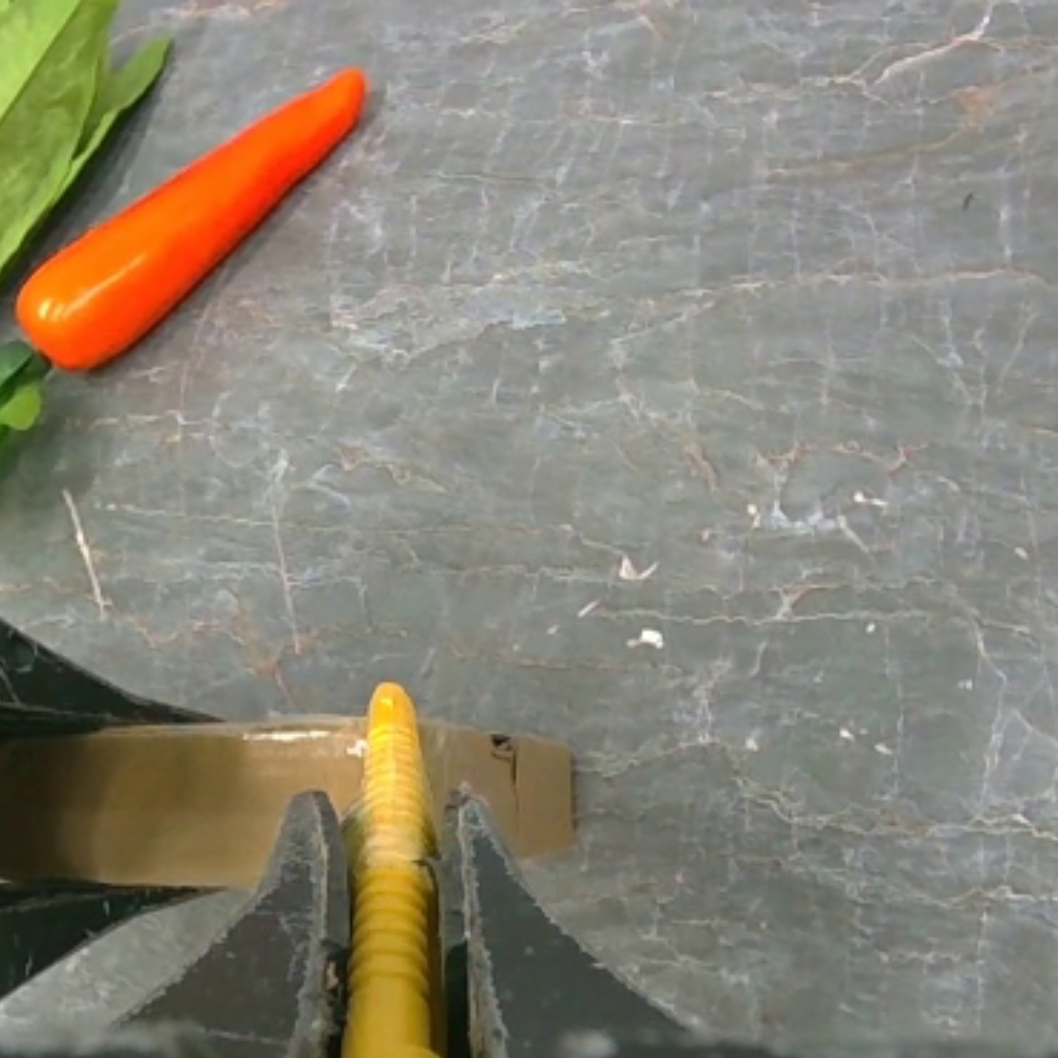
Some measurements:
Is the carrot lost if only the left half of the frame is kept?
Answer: No
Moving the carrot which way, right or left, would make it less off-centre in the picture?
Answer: Right
